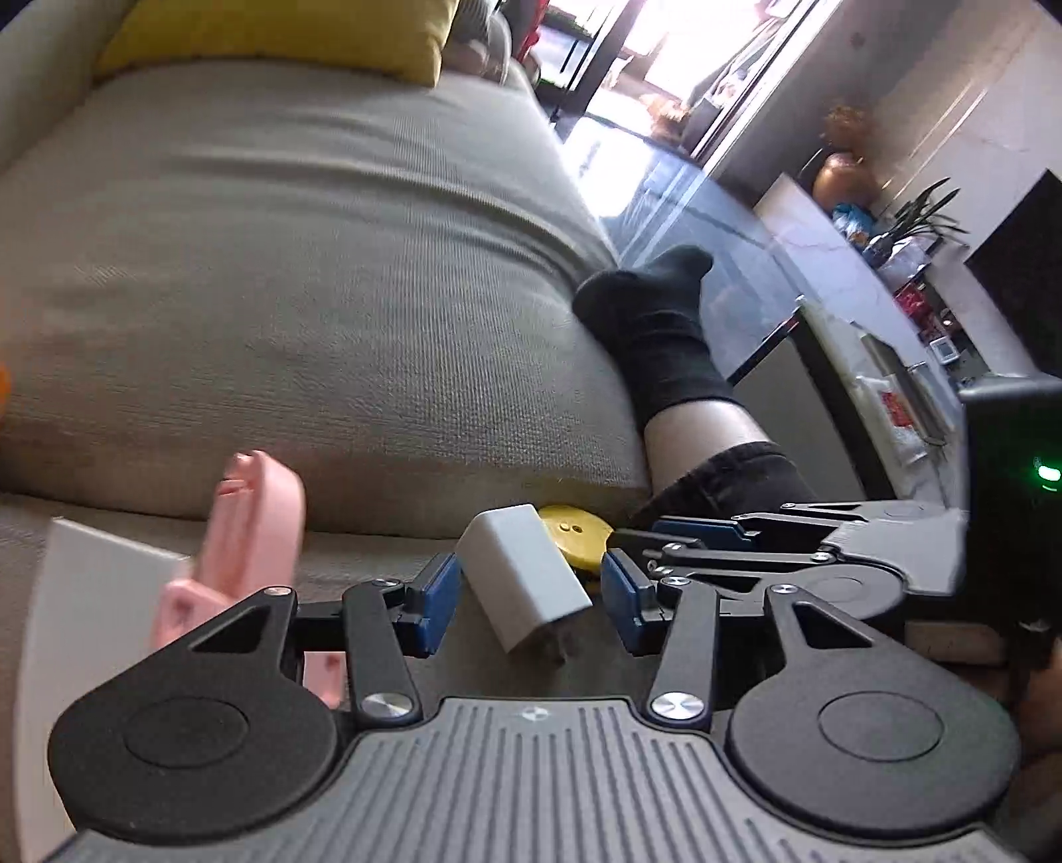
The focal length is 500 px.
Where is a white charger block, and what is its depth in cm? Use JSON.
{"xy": [525, 585], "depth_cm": 17.5}
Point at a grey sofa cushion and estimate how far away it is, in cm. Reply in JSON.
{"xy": [333, 271], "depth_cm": 23.8}
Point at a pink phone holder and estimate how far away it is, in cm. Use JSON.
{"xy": [249, 552], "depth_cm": 13.2}
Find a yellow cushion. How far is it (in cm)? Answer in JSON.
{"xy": [392, 37], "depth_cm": 37.1}
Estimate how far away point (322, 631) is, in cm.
8.8
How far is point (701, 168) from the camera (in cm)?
207.8
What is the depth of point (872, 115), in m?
1.493
